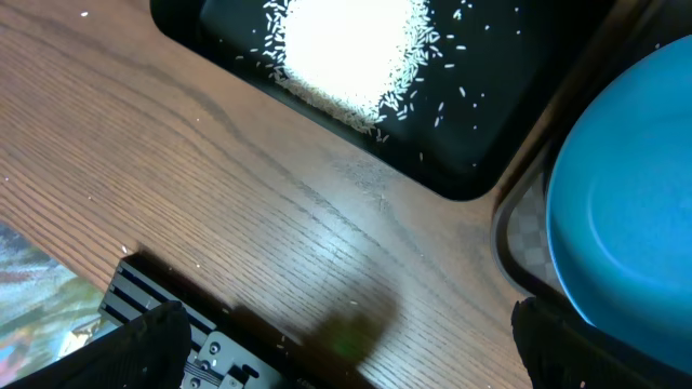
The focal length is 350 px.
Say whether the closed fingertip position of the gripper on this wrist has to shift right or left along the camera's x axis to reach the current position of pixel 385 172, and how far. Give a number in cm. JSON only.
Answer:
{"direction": "right", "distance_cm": 2.9}

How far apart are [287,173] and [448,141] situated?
0.13m

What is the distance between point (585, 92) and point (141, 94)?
34.8cm

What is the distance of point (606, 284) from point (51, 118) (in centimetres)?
48.3

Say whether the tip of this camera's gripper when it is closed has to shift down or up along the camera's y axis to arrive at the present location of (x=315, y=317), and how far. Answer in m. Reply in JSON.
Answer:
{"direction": "down", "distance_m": 0.069}

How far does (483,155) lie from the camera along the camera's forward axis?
0.25 metres

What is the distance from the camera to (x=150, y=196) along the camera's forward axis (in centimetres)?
31.3

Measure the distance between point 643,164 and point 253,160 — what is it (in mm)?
282

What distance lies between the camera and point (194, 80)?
29.2 centimetres

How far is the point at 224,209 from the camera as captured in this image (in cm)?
30.1

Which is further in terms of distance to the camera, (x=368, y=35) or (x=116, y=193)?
(x=116, y=193)

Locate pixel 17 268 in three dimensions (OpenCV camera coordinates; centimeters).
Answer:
(-38.0, 8.4, 39.9)

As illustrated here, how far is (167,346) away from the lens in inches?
3.52

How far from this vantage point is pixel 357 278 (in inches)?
11.22

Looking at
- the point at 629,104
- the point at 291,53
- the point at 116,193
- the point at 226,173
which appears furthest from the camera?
the point at 116,193

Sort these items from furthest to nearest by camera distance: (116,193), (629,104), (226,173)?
(116,193) → (226,173) → (629,104)

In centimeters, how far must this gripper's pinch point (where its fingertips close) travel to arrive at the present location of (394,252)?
18.5

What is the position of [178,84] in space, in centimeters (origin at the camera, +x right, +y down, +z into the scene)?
(-14.4, -9.3, 29.5)

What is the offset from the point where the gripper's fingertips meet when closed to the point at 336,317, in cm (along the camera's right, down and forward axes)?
(-0.9, 6.8, 19.7)

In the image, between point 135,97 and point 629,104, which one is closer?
point 629,104

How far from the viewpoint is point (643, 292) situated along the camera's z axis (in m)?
0.24

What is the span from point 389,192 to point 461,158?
0.06m

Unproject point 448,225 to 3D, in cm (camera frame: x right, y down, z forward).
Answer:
(7.5, 2.3, 26.6)

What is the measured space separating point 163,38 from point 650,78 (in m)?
0.35

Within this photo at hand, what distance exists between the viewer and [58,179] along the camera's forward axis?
0.33 meters

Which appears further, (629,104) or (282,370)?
(282,370)

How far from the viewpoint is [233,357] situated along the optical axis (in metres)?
0.28
